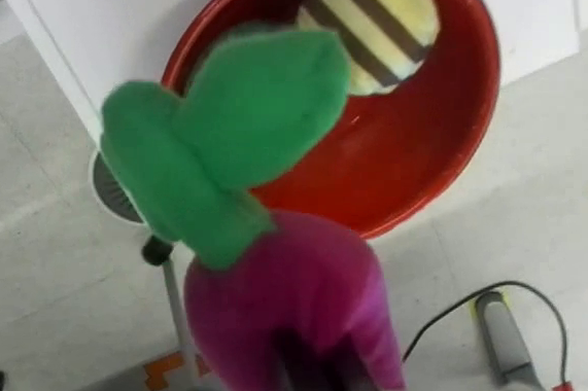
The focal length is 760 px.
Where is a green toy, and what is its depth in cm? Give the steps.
Position in the image: (198, 147)
Edge pixels: (130, 196), (344, 103)
Span in the image = sqrt((344 - 130)^2 + (196 - 103)^2) = 233 px
Real span ≈ 5.0 cm
Distance from the camera = focal length * real span / span in the image = 760 * 5.0 / 233 = 16.3 cm
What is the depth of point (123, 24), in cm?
36.3
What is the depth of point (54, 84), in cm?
125.1
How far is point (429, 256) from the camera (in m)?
1.56
